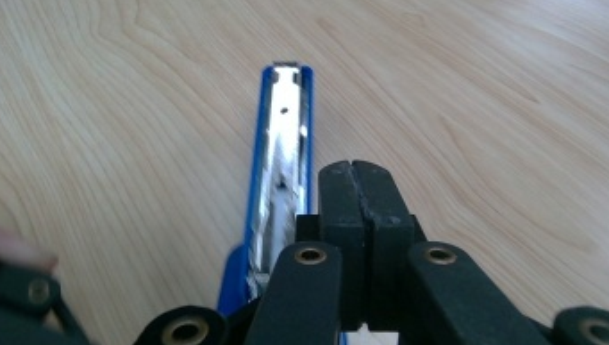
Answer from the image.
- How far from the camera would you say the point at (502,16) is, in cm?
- 27 cm
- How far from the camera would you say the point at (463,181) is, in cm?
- 19 cm
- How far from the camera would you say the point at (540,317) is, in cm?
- 15 cm
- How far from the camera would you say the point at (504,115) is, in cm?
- 22 cm
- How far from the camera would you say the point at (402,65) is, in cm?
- 24 cm
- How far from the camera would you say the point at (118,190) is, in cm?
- 20 cm
